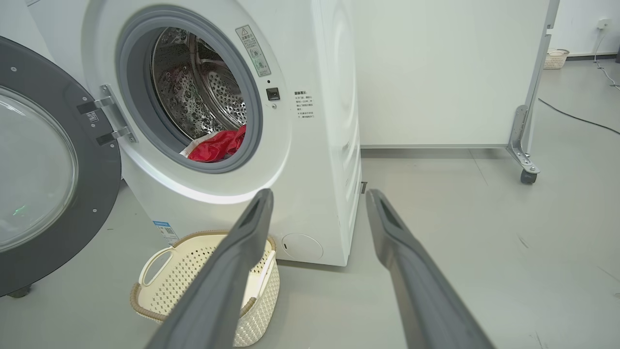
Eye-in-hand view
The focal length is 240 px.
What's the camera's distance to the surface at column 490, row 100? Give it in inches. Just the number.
33.1
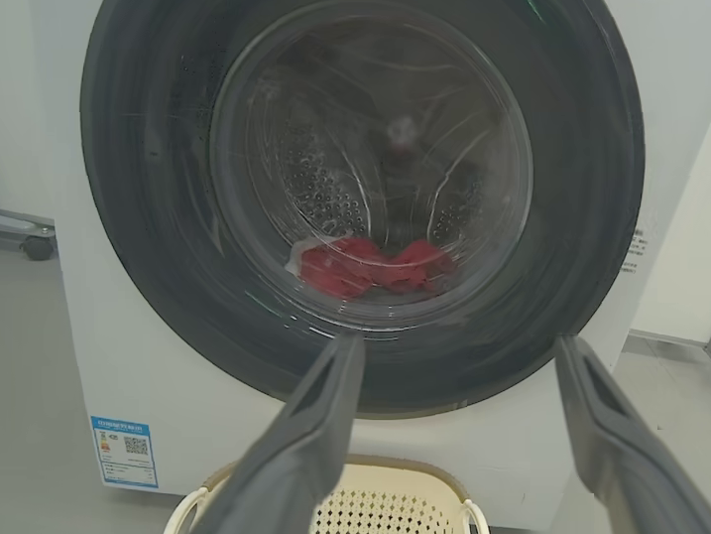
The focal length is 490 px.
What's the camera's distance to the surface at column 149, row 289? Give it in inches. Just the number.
19.7
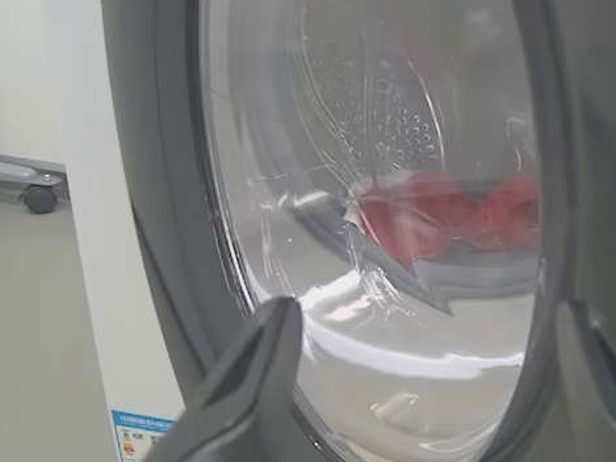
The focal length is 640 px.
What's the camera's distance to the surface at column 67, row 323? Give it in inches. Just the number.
39.0
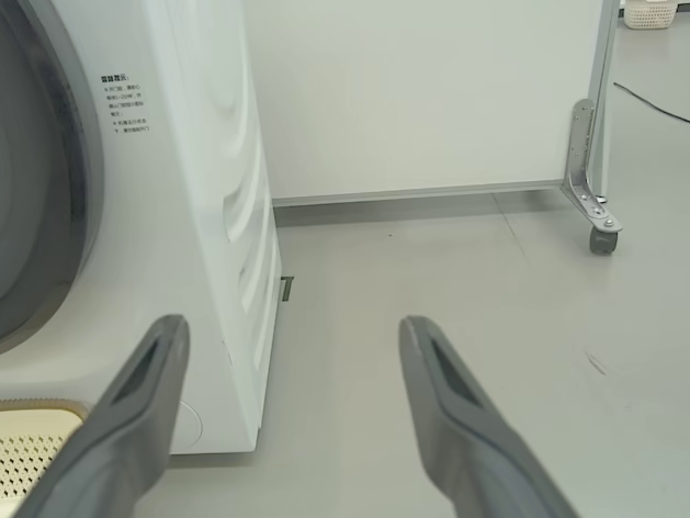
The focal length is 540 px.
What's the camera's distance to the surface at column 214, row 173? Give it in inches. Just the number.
20.6
